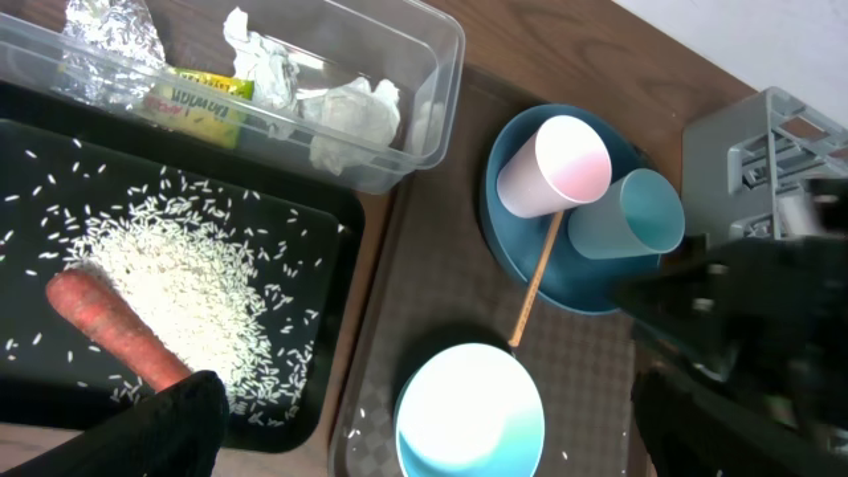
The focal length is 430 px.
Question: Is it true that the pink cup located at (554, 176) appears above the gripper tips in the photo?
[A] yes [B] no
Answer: [A] yes

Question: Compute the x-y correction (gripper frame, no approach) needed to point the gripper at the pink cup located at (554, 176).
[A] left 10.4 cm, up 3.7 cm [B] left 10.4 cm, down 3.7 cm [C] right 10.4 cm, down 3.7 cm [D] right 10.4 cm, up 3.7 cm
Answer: [C] right 10.4 cm, down 3.7 cm

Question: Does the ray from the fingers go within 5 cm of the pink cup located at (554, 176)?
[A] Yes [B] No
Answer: [B] No

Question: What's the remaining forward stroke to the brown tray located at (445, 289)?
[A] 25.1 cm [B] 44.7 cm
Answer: [A] 25.1 cm

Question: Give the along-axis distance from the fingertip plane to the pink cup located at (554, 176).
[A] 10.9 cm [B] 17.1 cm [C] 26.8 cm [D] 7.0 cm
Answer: [C] 26.8 cm

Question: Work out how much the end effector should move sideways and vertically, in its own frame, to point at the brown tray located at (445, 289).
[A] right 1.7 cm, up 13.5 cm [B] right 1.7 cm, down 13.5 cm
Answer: [B] right 1.7 cm, down 13.5 cm

